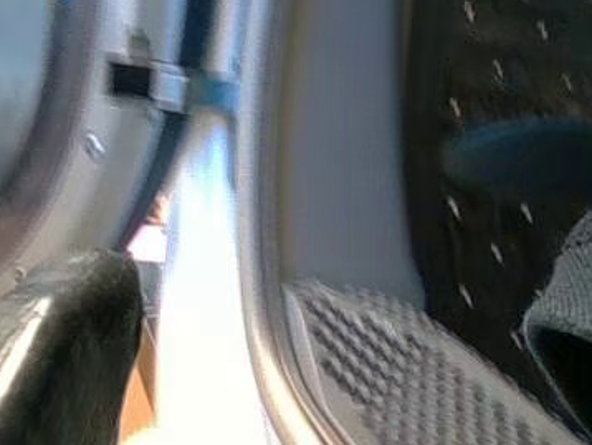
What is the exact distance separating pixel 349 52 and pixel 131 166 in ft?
0.36

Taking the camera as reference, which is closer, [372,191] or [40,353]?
[40,353]

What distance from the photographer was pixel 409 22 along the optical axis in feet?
1.05

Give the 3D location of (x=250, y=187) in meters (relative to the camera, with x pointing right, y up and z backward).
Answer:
(-0.019, 0.014, -0.286)

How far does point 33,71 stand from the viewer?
30.0cm

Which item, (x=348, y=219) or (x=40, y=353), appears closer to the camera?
(x=40, y=353)

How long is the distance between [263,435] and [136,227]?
0.11 metres

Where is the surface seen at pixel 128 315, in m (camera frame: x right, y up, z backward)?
(-0.022, -0.012, -0.087)

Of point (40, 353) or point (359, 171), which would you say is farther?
point (359, 171)

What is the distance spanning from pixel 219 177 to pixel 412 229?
0.319 feet

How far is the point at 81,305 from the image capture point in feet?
0.24

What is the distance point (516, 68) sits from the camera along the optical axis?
0.45 m

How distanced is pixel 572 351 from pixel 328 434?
0.15m

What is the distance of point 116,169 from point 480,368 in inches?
7.00

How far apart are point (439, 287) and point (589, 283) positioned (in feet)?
0.87

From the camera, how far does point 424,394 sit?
0.800 ft

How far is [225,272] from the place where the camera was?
0.31 m

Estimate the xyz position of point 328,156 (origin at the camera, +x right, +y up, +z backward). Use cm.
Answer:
(1.4, 2.9, -30.4)

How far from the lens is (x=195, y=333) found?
316 millimetres

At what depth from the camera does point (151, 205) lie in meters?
0.31

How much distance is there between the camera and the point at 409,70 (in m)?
0.33
